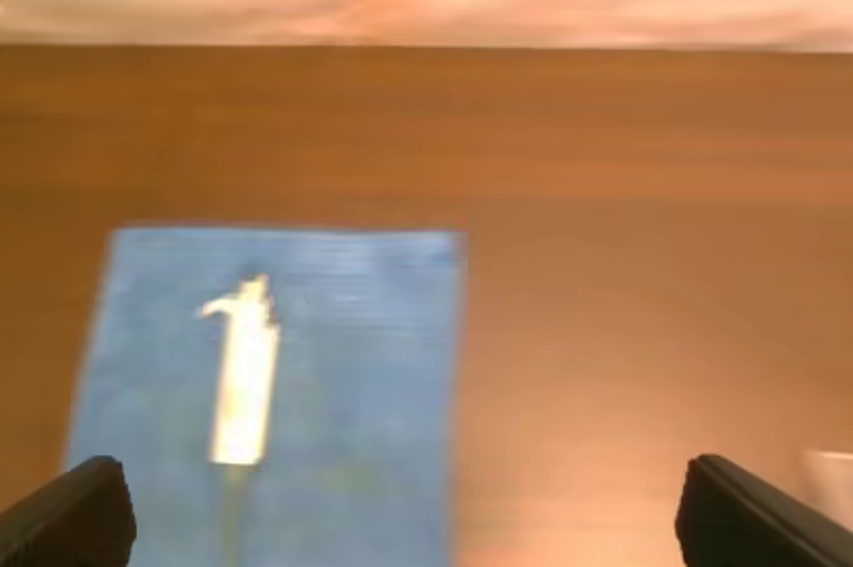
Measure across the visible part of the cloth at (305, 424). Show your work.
True size: about 29.2 cm
Opposite edges: (71, 424), (450, 424)
Apparent size = 450 - 71 = 379 px
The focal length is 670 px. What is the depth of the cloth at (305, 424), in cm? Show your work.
Depth = focal length * true size / apparent size = 670 * 29.2 / 379 = 51.6 cm
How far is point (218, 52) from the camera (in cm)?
62.4
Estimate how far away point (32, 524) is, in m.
0.077
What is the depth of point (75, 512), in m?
0.085
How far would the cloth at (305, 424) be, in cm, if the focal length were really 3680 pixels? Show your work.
Depth = focal length * true size / apparent size = 3680 * 29.2 / 379 = 283.5 cm
